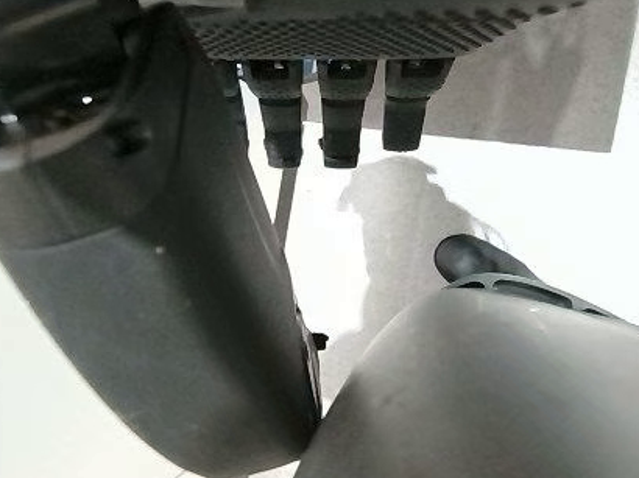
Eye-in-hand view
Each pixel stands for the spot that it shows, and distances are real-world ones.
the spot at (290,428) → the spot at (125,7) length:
3 in
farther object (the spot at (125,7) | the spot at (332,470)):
the spot at (332,470)
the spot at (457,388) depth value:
3 in
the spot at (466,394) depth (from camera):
3 in
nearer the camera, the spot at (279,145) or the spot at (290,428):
the spot at (290,428)
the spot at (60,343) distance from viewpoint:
3 in
